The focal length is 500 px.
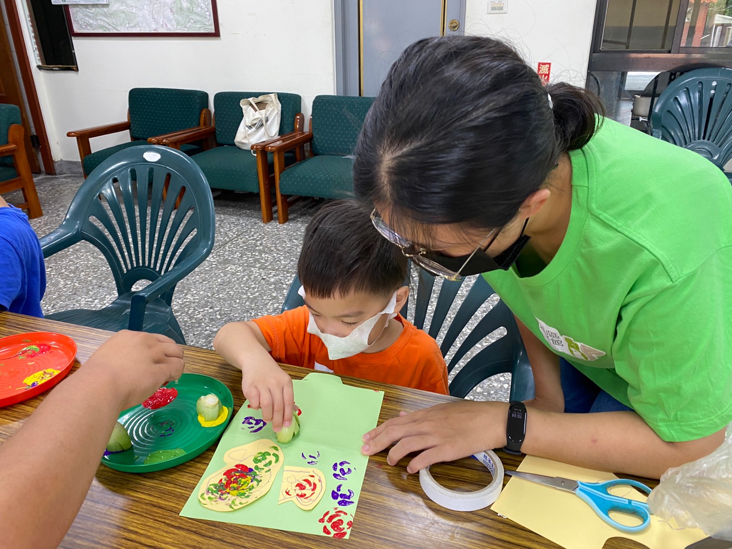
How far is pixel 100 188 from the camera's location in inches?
65.2

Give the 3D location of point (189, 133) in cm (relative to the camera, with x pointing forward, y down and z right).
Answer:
(387, -108, -135)

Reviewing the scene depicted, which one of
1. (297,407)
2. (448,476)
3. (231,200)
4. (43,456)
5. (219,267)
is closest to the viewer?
(43,456)

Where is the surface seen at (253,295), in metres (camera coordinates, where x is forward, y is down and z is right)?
(2.59, 0.11, -0.58)

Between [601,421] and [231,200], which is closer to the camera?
[601,421]

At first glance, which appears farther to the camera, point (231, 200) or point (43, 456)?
point (231, 200)

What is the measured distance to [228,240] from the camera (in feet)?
11.0

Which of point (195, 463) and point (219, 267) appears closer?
point (195, 463)

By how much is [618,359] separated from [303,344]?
63 centimetres

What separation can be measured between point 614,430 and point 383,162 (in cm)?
47

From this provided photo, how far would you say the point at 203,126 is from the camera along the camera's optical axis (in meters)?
4.13

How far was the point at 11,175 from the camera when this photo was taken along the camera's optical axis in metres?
3.58

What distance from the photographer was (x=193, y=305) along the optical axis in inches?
99.2

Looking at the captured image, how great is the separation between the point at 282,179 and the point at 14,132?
1870mm

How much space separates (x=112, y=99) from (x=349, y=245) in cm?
449

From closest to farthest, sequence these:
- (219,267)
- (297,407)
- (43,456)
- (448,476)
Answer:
1. (43,456)
2. (448,476)
3. (297,407)
4. (219,267)

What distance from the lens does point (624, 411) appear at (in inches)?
28.0

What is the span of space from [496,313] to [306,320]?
44cm

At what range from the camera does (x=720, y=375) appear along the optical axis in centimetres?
64

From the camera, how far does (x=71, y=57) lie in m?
4.51

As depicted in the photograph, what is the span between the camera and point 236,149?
3.98 metres

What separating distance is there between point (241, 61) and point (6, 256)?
3326 millimetres

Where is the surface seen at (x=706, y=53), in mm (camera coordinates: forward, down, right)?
(3168, -1388, 2141)
